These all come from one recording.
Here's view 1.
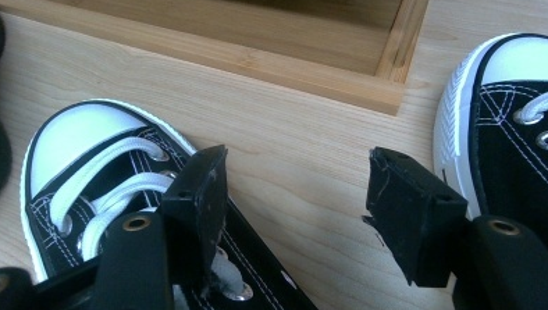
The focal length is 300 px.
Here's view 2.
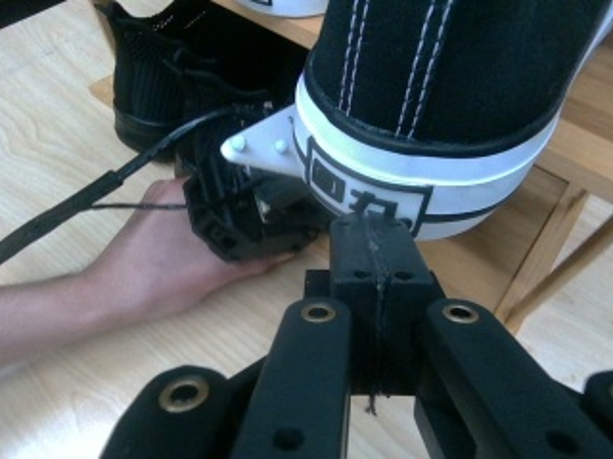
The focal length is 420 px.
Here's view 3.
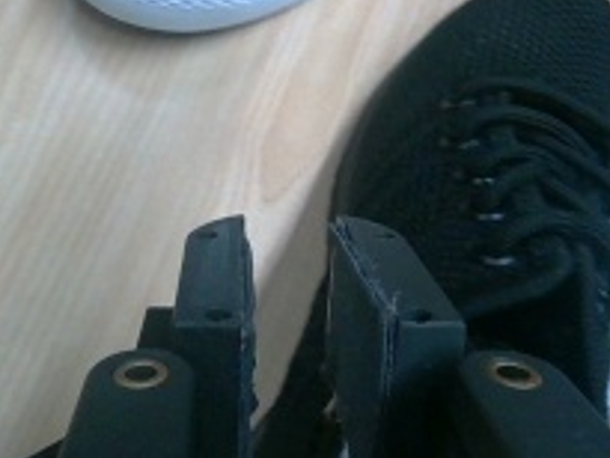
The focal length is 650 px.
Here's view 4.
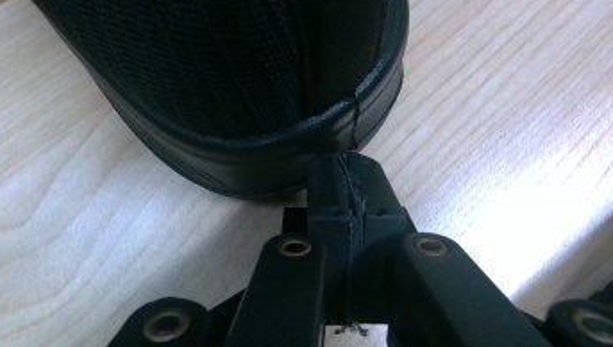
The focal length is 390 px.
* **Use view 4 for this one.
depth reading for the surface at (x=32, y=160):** 5.0 in
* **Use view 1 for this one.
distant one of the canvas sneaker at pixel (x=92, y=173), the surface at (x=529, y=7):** the surface at (x=529, y=7)
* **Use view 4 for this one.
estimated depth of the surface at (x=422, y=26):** 5.3 in
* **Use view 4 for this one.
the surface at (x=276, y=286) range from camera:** 2.5 in
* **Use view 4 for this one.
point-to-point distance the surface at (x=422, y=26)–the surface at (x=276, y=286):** 4.4 in
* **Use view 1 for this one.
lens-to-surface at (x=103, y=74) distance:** 9.3 in
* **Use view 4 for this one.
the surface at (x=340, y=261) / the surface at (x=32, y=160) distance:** 4.3 in
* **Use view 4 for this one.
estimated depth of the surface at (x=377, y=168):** 3.7 in
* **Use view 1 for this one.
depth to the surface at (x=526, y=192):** 4.6 in
